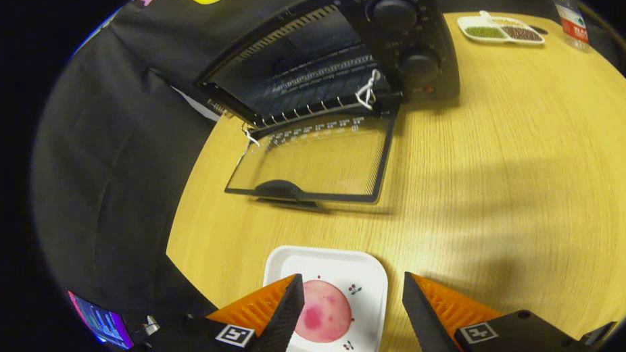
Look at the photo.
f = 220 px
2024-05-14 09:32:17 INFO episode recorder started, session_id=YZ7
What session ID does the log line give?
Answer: YZ7
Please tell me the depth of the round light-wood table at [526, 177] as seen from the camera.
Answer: ~13.8 centimetres.
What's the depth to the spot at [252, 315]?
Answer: ~8.7 centimetres.
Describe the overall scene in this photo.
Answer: A wide-angle view looks down on a light wooden table with a black toaster oven whose glass door hangs down. In front of it, a pale plate with small dark markings holds a round pink item, and two black and orange gripper fingers reach in from the bottom edge. A small divided dish and part of a bottle are near the far edge of the table, with dark fabric on the left.
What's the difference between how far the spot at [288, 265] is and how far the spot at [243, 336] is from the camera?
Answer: ~20.0 centimetres.
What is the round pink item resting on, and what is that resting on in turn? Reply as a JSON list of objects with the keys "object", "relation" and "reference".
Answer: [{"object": "round pink item", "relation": "on", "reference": "white square plate"}, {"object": "white square plate", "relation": "on", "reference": "wooden table"}]
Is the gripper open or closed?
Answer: It is open.
